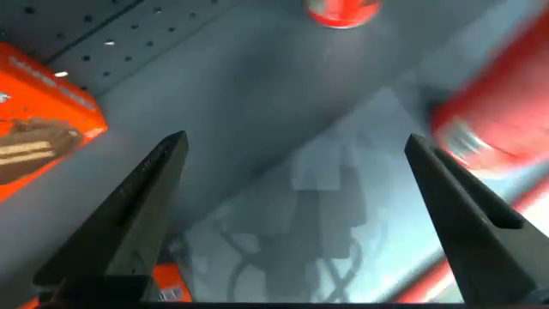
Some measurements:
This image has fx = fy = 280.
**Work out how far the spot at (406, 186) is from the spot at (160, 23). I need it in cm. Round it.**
26 centimetres

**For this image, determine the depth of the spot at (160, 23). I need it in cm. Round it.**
26 centimetres

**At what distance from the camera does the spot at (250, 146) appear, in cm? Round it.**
24 centimetres

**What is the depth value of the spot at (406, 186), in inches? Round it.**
9 inches

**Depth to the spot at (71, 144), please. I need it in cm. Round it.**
26 centimetres

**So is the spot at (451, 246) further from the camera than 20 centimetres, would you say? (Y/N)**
N

